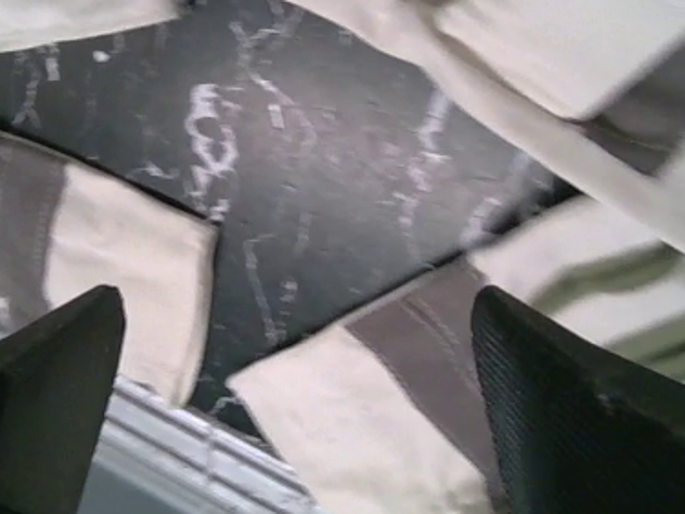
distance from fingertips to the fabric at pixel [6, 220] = 11.0 inches
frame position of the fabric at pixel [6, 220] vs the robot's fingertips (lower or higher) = higher
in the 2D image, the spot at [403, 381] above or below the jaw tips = below
